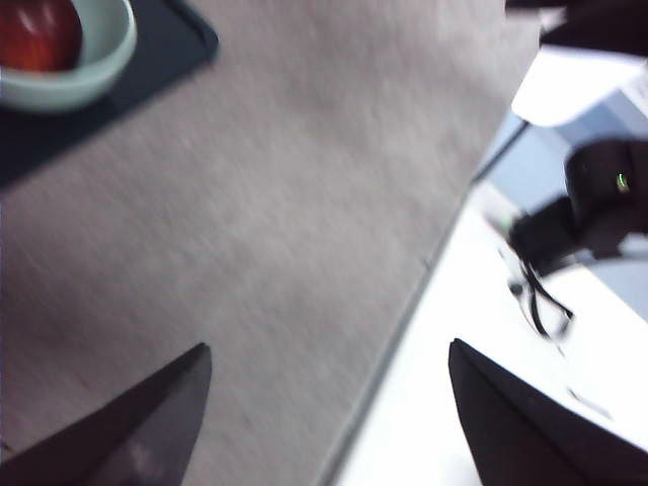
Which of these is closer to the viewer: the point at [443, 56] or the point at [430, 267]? The point at [430, 267].
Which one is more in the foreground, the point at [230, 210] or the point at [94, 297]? The point at [94, 297].
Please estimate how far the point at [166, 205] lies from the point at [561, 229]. Approximately 34.6 cm.
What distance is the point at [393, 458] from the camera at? Approximately 32.2 cm.
